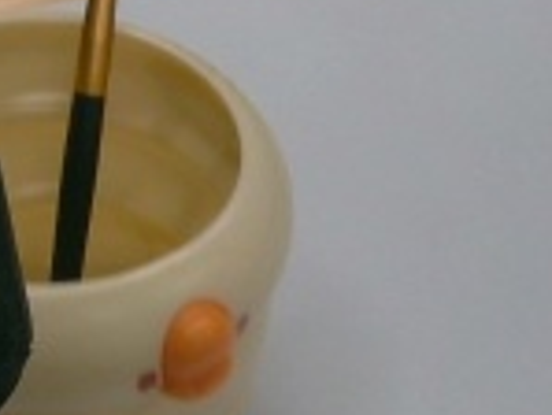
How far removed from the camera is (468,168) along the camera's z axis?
1.112 feet

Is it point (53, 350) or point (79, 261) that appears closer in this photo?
point (53, 350)

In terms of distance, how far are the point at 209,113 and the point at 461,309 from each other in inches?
5.40

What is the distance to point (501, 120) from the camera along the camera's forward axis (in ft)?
1.197

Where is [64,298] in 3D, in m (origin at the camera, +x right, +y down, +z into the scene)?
(-0.037, 0.016, 0.146)

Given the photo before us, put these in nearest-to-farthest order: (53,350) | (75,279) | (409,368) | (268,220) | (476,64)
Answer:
(53,350) < (268,220) < (75,279) < (409,368) < (476,64)

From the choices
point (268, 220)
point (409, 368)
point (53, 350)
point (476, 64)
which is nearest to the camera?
point (53, 350)

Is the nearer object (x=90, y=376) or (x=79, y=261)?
(x=90, y=376)

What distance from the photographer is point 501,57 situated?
400 millimetres

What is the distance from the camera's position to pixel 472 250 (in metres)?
0.306

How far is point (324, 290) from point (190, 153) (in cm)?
9.5

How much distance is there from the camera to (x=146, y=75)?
202mm

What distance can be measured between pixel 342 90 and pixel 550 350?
149 millimetres

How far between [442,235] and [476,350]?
5.3 centimetres

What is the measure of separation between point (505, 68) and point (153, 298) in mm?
291

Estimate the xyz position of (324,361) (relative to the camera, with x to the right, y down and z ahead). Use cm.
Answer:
(1.6, 5.1, 26.1)

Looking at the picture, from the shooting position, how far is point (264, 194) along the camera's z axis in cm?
17.4

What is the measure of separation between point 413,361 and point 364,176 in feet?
0.289

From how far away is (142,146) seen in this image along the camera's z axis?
0.216 m

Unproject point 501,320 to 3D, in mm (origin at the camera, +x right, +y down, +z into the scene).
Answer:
(82, 41, 284)

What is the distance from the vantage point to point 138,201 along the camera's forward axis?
9.09 inches

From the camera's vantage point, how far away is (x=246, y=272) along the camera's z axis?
0.164 meters
